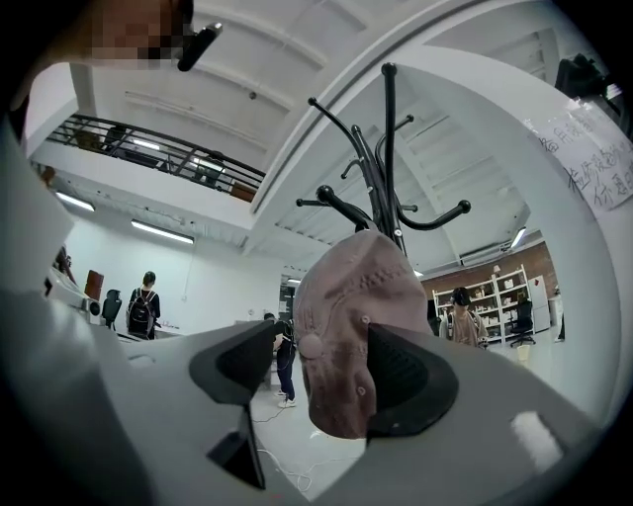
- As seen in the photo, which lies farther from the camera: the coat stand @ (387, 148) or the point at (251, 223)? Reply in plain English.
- Looking at the coat stand @ (387, 148) and the point at (251, 223), the one further back is the point at (251, 223).
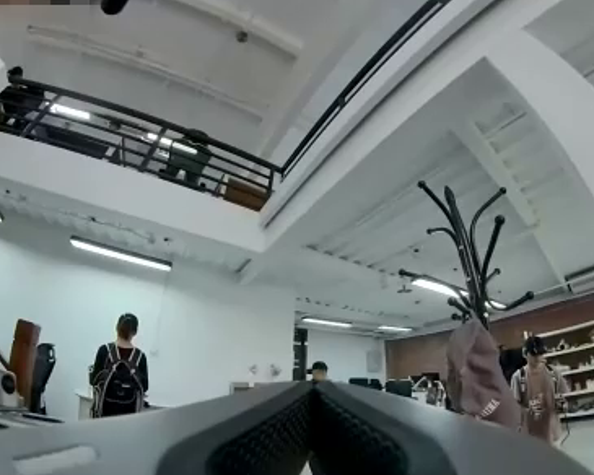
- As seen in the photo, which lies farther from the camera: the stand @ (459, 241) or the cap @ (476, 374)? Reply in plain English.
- Looking at the stand @ (459, 241) and the cap @ (476, 374), the one further back is the stand.
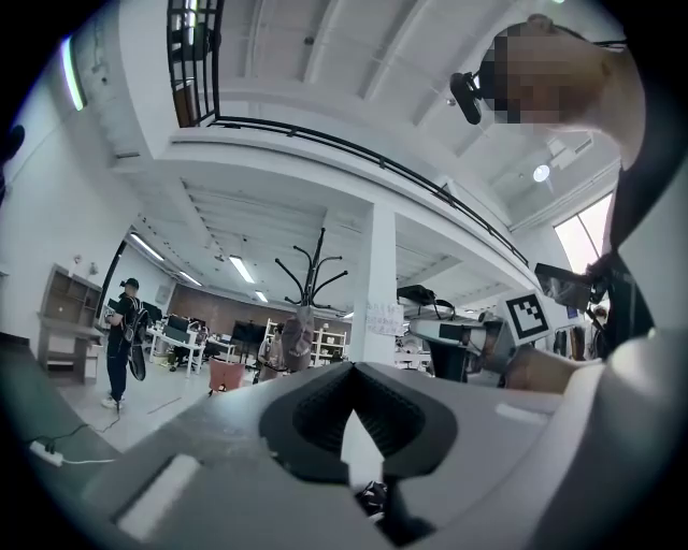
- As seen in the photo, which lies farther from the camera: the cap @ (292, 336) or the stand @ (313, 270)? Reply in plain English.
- Looking at the cap @ (292, 336) and the stand @ (313, 270), the one further back is the stand.
